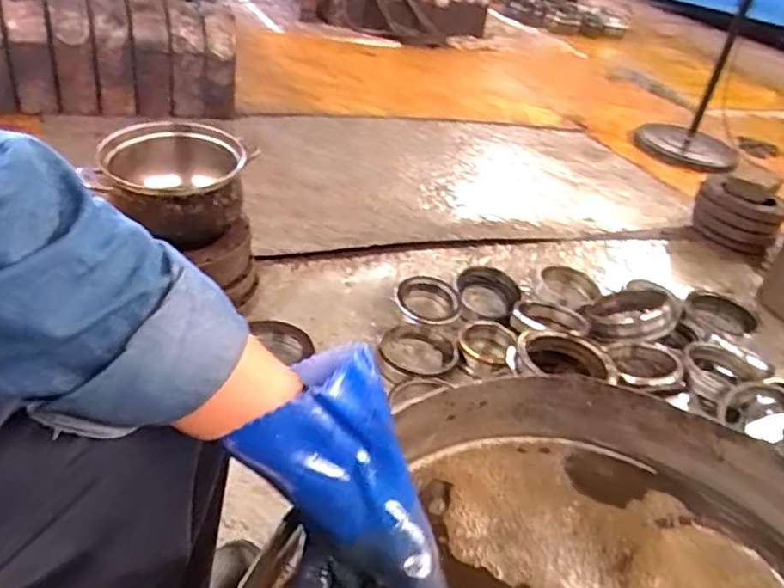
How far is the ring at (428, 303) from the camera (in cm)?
123.5
